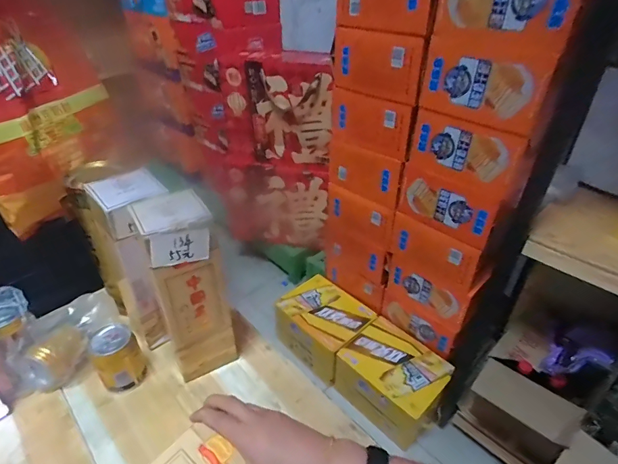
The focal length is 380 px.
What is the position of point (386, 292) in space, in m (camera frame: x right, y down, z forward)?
(0.234, 0.183, 1.155)

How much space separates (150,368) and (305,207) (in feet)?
2.922

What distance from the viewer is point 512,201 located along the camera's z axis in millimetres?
785

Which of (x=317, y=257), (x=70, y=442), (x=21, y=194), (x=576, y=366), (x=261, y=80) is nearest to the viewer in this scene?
(x=70, y=442)

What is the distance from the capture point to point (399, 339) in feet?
3.693

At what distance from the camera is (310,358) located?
4.006ft

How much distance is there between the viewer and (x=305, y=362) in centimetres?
125.3

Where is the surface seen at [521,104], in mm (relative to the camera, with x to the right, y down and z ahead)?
(370, -222, 665)

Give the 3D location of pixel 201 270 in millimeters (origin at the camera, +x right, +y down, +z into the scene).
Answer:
(-145, 52, 518)

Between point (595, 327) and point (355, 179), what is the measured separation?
0.649 metres

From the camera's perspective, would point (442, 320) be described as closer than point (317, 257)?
Yes

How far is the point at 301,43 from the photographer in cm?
145.1

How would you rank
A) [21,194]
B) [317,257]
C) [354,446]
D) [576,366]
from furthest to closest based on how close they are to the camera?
[317,257], [576,366], [21,194], [354,446]

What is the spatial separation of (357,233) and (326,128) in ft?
1.125

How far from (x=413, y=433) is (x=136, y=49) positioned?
74.51 inches

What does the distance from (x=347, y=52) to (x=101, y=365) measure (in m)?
0.790

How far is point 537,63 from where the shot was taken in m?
0.593

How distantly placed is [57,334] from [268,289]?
113.4cm

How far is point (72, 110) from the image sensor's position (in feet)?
2.075

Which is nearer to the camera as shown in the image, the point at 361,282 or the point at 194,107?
the point at 361,282

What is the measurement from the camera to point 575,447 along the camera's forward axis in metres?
0.708

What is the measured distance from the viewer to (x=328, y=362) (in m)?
1.154
